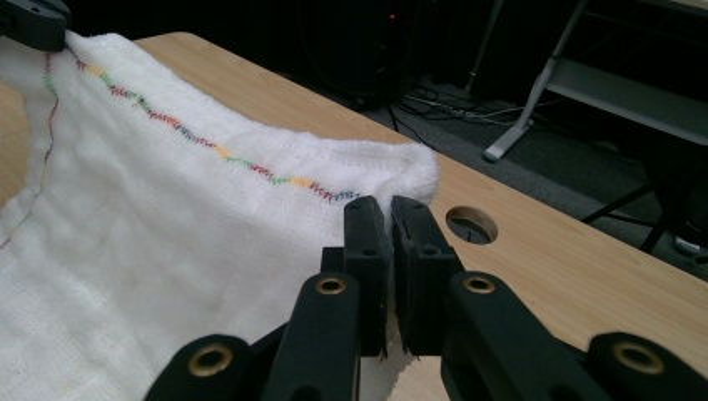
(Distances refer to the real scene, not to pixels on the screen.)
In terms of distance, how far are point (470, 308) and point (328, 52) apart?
1735 mm

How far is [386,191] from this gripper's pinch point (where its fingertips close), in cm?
1.0

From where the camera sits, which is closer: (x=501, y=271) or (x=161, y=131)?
(x=161, y=131)

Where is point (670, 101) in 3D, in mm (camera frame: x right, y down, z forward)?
(1392, -435, 1583)

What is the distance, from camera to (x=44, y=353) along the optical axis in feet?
0.603

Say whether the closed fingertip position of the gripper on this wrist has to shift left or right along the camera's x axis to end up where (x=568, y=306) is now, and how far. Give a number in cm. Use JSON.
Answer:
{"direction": "right", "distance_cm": 16.0}

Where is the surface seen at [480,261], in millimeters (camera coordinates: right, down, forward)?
(107, 52, 306)

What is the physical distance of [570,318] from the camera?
0.905 ft

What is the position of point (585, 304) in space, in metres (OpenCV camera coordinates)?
(0.184, 0.083, 0.287)

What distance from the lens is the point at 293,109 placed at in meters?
0.450

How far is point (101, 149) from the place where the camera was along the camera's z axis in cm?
19.7

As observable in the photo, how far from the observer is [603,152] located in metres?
1.827

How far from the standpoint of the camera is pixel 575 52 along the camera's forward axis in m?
1.703

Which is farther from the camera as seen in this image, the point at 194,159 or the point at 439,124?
the point at 439,124

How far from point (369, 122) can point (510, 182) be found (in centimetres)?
125.0

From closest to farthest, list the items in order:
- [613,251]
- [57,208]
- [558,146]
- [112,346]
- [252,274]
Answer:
[252,274], [112,346], [57,208], [613,251], [558,146]

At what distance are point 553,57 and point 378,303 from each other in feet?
5.988

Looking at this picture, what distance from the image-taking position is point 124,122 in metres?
0.187

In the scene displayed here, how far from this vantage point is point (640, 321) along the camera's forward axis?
0.925 ft

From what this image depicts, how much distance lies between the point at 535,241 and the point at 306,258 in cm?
28.9

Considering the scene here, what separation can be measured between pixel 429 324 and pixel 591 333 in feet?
0.867

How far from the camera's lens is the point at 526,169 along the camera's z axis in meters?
1.619

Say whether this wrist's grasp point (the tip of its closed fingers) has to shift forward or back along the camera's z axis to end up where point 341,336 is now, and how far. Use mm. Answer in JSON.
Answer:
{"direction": "back", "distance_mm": 56}

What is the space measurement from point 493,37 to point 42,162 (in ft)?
6.785

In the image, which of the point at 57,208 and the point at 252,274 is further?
the point at 57,208

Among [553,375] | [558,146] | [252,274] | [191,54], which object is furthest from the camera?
[558,146]

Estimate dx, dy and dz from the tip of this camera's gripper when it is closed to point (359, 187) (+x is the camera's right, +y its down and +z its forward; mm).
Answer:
(-7, -11, 6)
